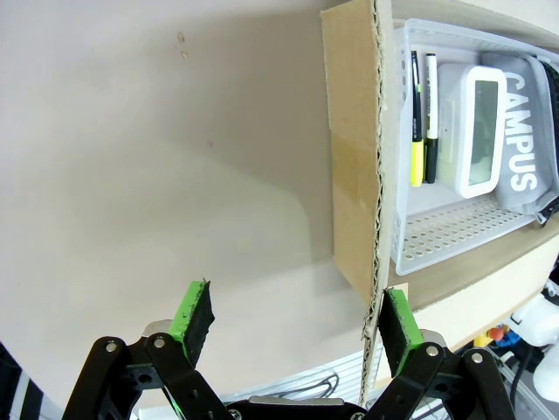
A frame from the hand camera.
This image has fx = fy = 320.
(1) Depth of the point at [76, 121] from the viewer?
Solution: Roughly 21.3 centimeters
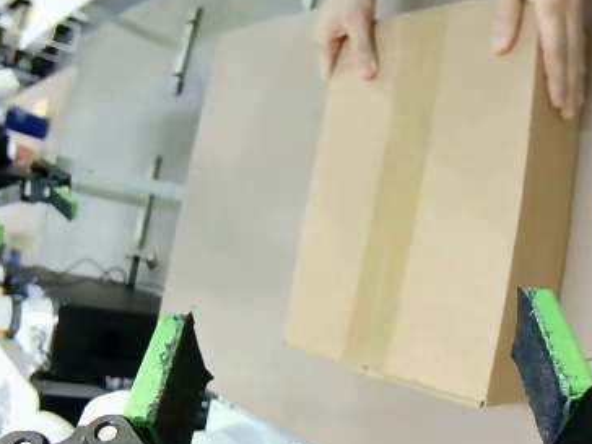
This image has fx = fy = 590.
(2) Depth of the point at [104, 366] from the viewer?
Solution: Roughly 186.7 centimeters
